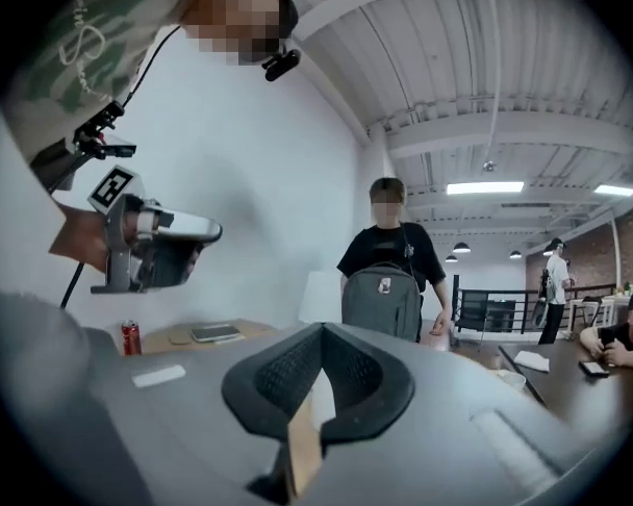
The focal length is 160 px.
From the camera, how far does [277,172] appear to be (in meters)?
0.75

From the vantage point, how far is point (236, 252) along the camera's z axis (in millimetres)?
607

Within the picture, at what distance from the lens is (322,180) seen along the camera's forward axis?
1033 millimetres

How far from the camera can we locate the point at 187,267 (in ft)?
0.58

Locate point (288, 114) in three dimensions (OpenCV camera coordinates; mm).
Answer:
(-178, -852, 770)

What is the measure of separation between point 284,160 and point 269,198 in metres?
0.25

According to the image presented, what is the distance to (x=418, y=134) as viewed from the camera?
1.39 metres

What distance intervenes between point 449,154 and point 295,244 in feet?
8.97

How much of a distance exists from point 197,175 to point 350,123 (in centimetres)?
153.3

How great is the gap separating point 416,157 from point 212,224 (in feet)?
9.62

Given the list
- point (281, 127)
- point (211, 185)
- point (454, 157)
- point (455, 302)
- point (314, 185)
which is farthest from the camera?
point (455, 302)

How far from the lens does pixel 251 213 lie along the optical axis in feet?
2.13

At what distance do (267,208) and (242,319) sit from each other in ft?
1.67

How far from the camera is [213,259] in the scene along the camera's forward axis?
535 mm

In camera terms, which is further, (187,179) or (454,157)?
(454,157)

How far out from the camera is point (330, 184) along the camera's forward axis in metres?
1.11

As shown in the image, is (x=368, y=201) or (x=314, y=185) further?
(x=368, y=201)

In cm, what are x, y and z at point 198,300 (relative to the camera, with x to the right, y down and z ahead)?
(-42.8, 17.3, 48.7)

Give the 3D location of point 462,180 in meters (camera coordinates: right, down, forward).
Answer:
(2.761, -1.364, 2.131)

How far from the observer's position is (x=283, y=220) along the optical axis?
31.07 inches

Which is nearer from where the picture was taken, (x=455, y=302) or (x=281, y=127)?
(x=281, y=127)

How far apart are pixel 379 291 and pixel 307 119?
1.17 metres

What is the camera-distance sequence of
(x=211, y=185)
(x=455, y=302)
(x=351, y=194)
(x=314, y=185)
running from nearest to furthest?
(x=211, y=185) → (x=314, y=185) → (x=351, y=194) → (x=455, y=302)
